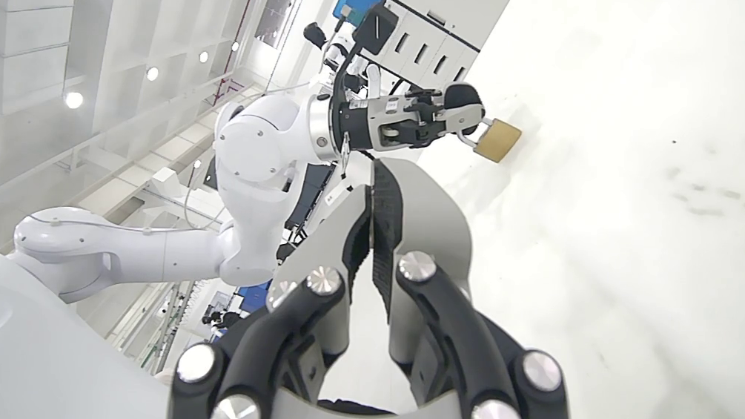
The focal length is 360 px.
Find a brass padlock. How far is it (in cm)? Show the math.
Location: (500, 139)
Edge pixels: (479, 154), (497, 119)
Apparent size = sqrt((497 - 479)^2 + (154 - 119)^2) = 39 px
Real size ≈ 4.1 cm
Depth = focal length * real size / apparent size = 360 * 4.1 / 39 = 37.8 cm
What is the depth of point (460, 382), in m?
0.065
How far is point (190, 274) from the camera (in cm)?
53.7
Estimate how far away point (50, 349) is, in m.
0.356
